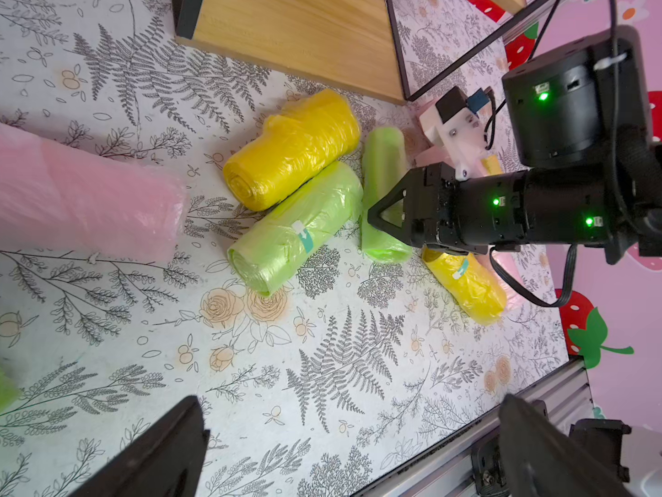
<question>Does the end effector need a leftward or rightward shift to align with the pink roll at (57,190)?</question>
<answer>left</answer>
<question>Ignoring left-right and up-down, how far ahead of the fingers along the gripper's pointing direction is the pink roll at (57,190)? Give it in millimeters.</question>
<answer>99</answer>
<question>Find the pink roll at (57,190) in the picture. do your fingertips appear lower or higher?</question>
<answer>lower</answer>
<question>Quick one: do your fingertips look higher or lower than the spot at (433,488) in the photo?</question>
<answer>higher</answer>
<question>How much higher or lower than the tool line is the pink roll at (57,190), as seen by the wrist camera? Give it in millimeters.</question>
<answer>up 31</answer>
